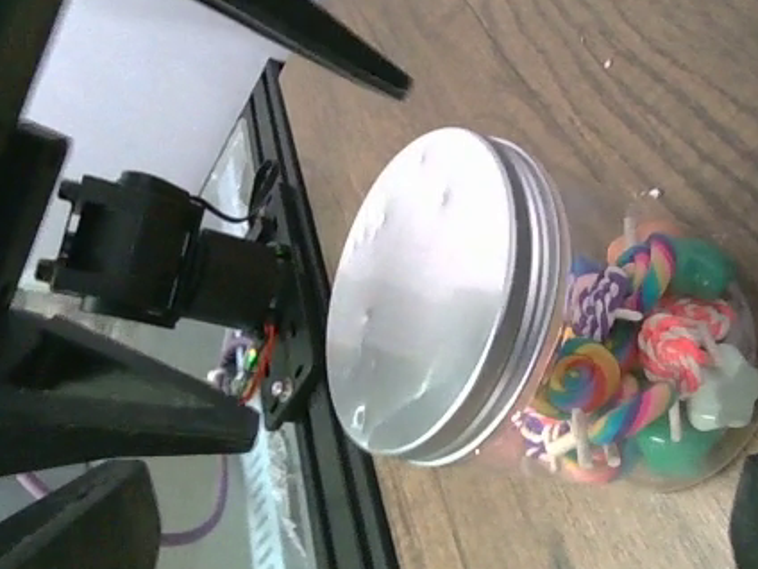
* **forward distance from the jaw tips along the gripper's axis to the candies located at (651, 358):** 3.3 inches
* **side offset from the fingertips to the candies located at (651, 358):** right by 2.2 inches
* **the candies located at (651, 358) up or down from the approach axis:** down
